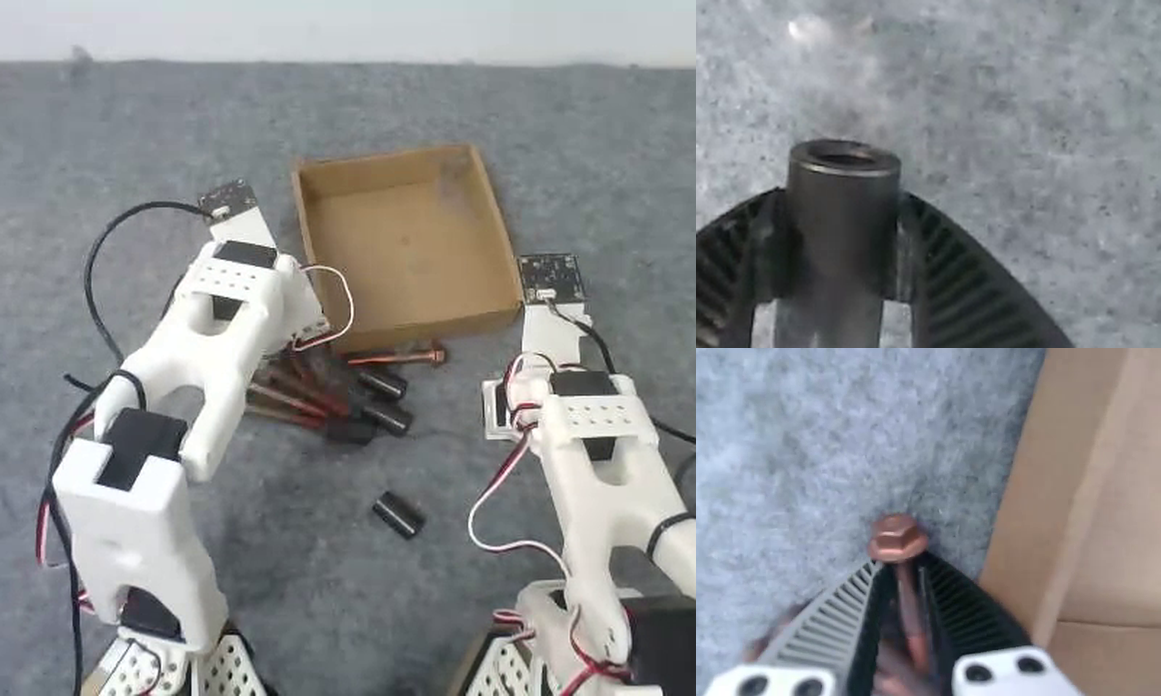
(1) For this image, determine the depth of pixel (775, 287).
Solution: Its depth is about 11.5 cm.
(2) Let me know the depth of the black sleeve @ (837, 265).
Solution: Looks like 11.5 cm.
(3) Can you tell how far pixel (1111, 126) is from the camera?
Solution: It's about 13.4 cm away.
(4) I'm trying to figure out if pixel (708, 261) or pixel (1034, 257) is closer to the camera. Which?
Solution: That's pixel (708, 261).
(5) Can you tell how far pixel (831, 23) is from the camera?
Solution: Maybe 12.7 cm.
